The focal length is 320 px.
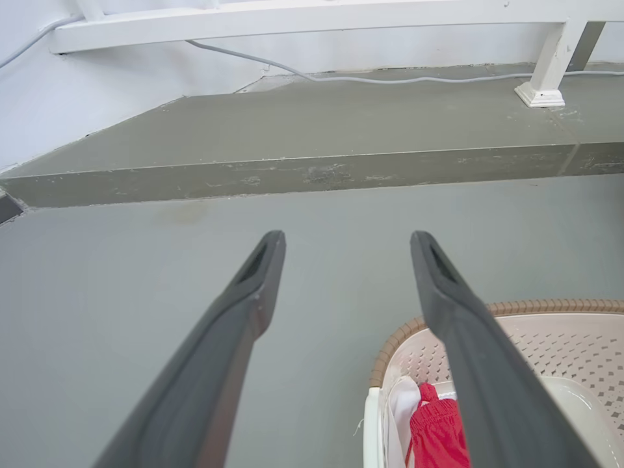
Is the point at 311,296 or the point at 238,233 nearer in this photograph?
the point at 311,296

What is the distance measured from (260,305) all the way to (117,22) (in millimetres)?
605

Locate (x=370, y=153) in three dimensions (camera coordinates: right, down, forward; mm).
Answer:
(97, -135, 516)

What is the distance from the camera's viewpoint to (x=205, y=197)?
1.947 feet

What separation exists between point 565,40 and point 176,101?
751 millimetres

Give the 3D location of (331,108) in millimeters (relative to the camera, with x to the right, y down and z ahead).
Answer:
(40, -248, 617)

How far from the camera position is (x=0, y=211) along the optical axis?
0.601m

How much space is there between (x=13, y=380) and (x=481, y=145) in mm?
753

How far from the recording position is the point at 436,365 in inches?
12.49

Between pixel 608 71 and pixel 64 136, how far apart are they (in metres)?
1.144

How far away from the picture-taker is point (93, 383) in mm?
409

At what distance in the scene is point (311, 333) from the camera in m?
0.417

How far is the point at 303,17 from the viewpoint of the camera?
47.5 centimetres

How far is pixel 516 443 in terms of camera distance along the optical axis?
50mm

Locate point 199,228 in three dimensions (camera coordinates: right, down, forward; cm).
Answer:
(-18.9, -1.0, 55.3)

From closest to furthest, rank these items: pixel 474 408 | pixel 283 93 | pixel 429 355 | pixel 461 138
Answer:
pixel 474 408
pixel 429 355
pixel 461 138
pixel 283 93

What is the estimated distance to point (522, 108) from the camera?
56.1 cm

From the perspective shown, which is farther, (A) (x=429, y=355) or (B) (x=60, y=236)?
(B) (x=60, y=236)

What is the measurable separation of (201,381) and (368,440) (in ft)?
0.602

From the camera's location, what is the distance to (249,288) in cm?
8.5

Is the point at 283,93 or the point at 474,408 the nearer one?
the point at 474,408

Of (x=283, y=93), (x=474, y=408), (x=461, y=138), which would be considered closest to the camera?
(x=474, y=408)

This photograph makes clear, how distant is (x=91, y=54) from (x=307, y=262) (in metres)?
0.524
